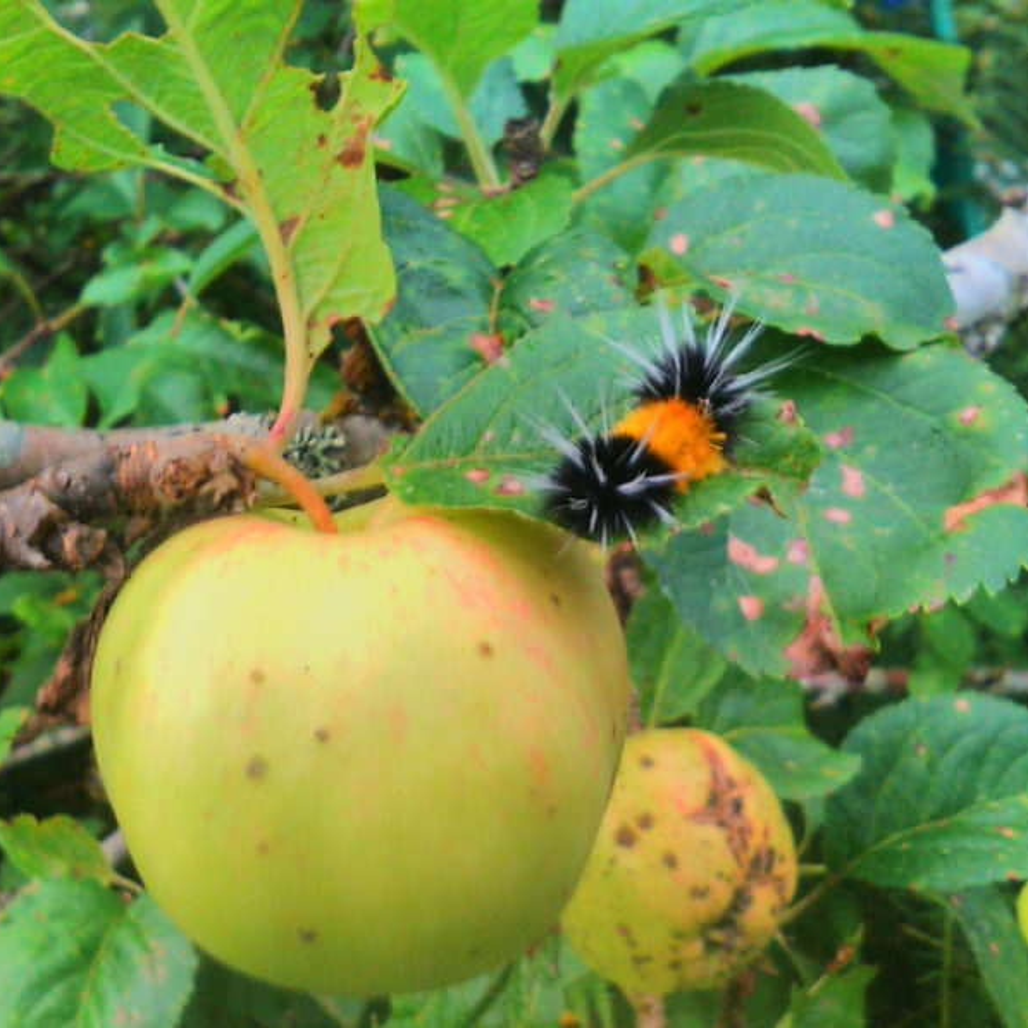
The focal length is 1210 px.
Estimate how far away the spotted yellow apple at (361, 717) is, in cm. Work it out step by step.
Edge pixels: (90, 731), (629, 731)
Actual size ~ 6.2 cm
Apparent size = 629 - 90 = 539 px
Distance = focal length * actual size / apparent size = 1210 * 6.2 / 539 = 13.9 cm
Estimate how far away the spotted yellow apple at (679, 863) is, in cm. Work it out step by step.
Edge pixels: (664, 728), (664, 998)
Actual size ~ 5.4 cm
Apparent size = 998 - 728 = 270 px
Distance = focal length * actual size / apparent size = 1210 * 5.4 / 270 = 24.2 cm
